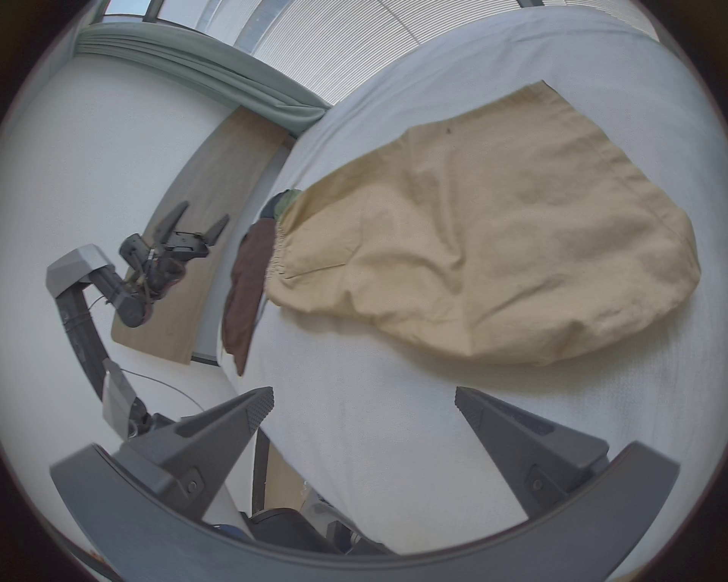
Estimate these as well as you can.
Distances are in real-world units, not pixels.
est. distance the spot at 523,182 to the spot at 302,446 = 36.2 centimetres
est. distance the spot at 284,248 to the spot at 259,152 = 110.5 centimetres
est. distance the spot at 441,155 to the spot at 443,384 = 21.8 centimetres
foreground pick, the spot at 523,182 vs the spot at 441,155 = the spot at 523,182
